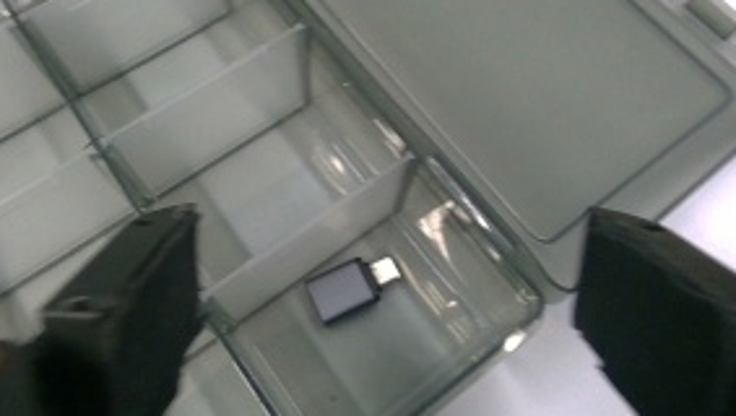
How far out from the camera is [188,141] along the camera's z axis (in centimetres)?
16.2

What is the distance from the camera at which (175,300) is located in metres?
0.084

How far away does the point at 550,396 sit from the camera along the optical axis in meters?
0.168

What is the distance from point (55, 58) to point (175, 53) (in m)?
0.043

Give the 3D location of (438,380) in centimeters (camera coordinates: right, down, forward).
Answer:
(2.0, 4.9, 16.3)

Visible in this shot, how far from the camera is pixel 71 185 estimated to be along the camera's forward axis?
143mm

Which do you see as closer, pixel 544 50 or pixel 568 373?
pixel 568 373

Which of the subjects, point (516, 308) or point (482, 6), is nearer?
point (516, 308)

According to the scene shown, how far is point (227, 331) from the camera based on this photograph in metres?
0.159

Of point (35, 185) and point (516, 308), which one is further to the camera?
point (516, 308)

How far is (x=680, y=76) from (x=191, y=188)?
6.91 inches

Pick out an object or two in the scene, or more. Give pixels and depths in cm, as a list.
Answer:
- lid (511, 42): 20.8 cm

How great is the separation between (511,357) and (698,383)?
0.332 feet

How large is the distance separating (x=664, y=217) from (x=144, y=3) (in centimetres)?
18.1

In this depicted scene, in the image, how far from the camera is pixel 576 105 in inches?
7.88

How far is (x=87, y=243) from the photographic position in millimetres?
168

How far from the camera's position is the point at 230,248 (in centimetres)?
17.4

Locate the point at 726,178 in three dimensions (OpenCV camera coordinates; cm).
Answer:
(12.2, -1.0, 20.0)
